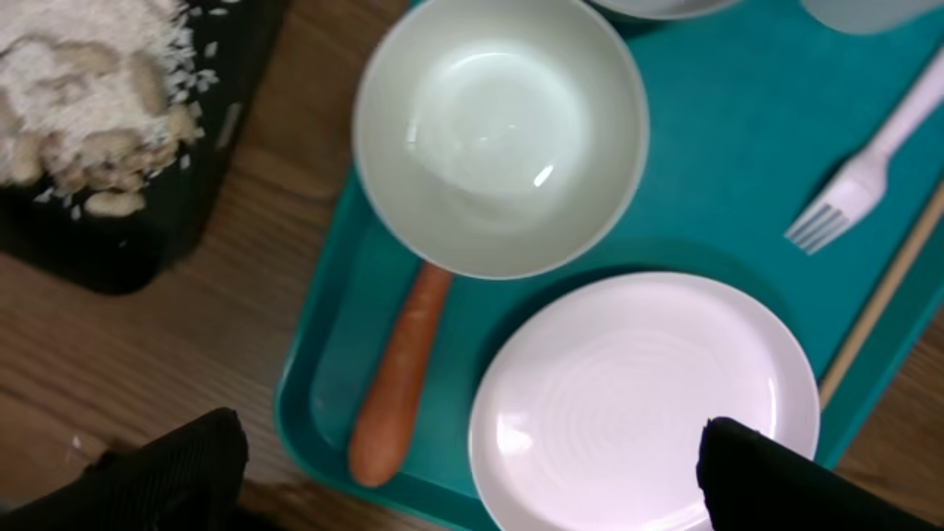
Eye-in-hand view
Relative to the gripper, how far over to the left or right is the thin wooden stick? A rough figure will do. Right: 215 millimetres
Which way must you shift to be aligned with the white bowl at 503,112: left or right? Right
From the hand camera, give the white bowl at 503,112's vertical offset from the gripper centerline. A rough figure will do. Up: 37 millimetres
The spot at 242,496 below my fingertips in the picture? Yes
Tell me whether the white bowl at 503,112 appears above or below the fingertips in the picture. Above
